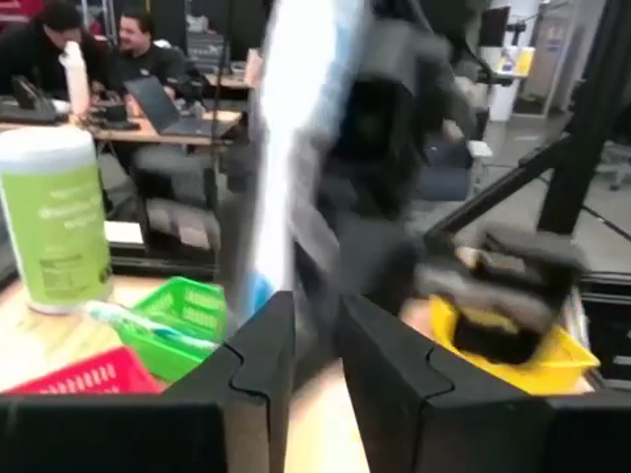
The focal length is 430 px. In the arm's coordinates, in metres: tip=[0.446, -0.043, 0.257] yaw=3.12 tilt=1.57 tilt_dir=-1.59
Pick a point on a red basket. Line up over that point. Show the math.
Red basket: pixel (111, 373)
Going straight down, the gripper lands: below the image
Error right in the image ≈ -0.154 m
Error up in the image ≈ 0.228 m
Image right, in the arm's axes = (cos(yaw), sin(yaw)) = (cos(3.12), sin(3.12)) = (-1.000, 0.022)
Image up, in the arm's axes = (-sin(yaw), cos(yaw)) = (-0.022, -1.000)
Move = error right × image right + error up × image up = -0.154 × (-1.000, 0.022) + 0.228 × (-0.022, -1.000) = (0.149, -0.231) m
Goal = tip + move = (0.446, -0.043) + (0.149, -0.231) = (0.595, -0.274) m
Distance to move = √(0.149² + (-0.231)²) = 0.275 m
Lined up to begin with (within 0.02 m)? 0.275 ≥ 0.02, so no
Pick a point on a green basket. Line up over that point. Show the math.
Green basket: pixel (184, 306)
Going straight down, the gripper lands: below the image
Error right in the image ≈ -0.114 m
Error up in the image ≈ 0.361 m
Image right, in the arm's axes = (cos(yaw), sin(yaw)) = (cos(3.12), sin(3.12)) = (-1.000, 0.022)
Image up, in the arm's axes = (-sin(yaw), cos(yaw)) = (-0.022, -1.000)
Move = error right × image right + error up × image up = -0.114 × (-1.000, 0.022) + 0.361 × (-0.022, -1.000) = (0.106, -0.364) m
Goal = tip + move = (0.446, -0.043) + (0.106, -0.364) = (0.552, -0.407) m
Distance to move = √(0.106² + (-0.364)²) = 0.379 m
Lined up to begin with (within 0.02 m)? 0.379 ≥ 0.02, so no
